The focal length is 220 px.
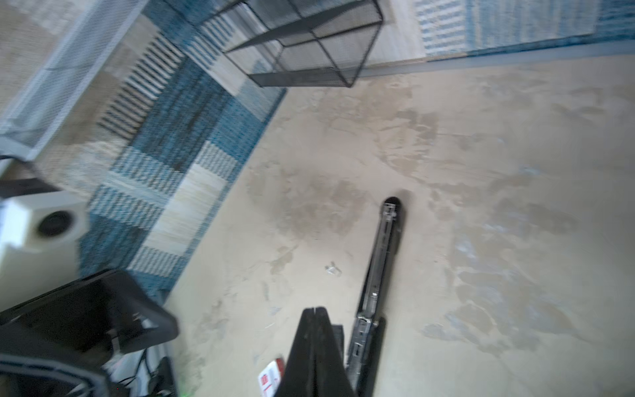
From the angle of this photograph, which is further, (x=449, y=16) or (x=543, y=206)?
(x=449, y=16)

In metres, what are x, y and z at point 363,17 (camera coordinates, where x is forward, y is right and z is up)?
(0.390, 0.086, 0.292)

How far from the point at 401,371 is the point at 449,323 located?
0.071 meters

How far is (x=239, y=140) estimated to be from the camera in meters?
0.693

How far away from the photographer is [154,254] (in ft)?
2.084

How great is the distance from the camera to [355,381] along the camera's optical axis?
0.239 meters

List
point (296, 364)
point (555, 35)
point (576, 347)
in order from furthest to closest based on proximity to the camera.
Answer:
point (555, 35)
point (576, 347)
point (296, 364)

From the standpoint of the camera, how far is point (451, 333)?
0.741 feet

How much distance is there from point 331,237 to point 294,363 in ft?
0.985

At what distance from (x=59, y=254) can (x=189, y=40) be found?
0.561 m

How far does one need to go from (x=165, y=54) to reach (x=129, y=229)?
42.1 centimetres

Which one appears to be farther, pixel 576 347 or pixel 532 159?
pixel 532 159

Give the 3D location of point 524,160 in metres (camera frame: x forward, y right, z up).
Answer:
(0.246, 0.232, 0.037)

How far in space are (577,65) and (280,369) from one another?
510mm

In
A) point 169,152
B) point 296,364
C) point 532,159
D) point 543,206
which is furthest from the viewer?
point 169,152

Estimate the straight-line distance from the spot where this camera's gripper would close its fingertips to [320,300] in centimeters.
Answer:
25.5

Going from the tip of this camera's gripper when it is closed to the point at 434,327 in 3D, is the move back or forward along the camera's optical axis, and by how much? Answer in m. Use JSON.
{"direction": "forward", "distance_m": 0.142}

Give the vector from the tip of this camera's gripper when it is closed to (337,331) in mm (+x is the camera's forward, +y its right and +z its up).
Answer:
(7, 12, -8)

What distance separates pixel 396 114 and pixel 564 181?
0.227 meters

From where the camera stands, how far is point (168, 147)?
0.585m

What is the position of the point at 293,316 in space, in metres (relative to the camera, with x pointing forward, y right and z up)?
(0.348, -0.032, -0.176)

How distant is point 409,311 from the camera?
0.257 metres

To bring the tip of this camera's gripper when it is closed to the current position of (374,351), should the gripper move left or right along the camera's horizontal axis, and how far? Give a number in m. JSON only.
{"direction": "right", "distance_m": 0.069}

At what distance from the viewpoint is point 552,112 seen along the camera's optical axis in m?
0.247

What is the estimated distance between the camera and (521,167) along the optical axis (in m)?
0.245

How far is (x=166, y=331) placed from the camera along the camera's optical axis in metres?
0.172

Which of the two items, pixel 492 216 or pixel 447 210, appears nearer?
pixel 492 216
